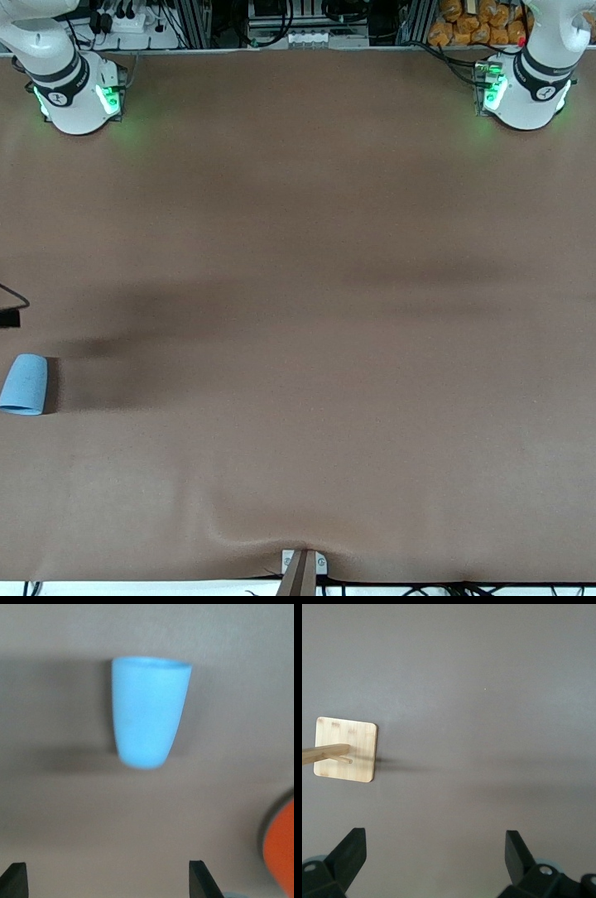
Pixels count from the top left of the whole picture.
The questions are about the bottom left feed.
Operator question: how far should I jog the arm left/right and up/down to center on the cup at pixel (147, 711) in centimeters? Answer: Right: 3.2 cm; up: 9.9 cm
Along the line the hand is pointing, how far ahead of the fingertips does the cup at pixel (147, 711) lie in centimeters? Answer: ~10.3 cm
